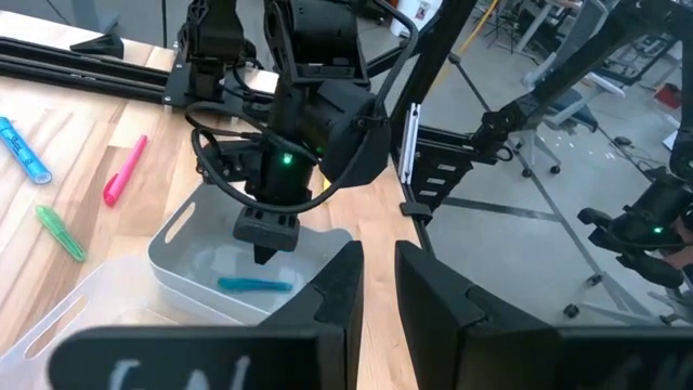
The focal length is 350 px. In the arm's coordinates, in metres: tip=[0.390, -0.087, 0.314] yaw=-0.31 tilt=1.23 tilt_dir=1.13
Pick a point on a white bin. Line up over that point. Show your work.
White bin: pixel (173, 255)
Where the gripper would land: below the image
Gap right in the image: about -0.125 m
Gap up in the image: about 0.185 m
Image right, in the arm's axes = (cos(yaw), sin(yaw)) = (cos(-0.31), sin(-0.31)) = (0.952, -0.305)
Image up, in the arm's axes = (-sin(yaw), cos(yaw)) = (0.305, 0.952)
Move = gap right * image right + gap up * image up = -0.125 * (0.952, -0.305) + 0.185 * (0.305, 0.952) = (-0.063, 0.214) m
New position = tip + move = (0.390, -0.087) + (-0.063, 0.214) = (0.327, 0.127) m
Length of the move = sqrt((-0.063)^2 + 0.214^2) = 0.223 m
Lined up already (within 0.02 m)? 0.223 >= 0.02, so no
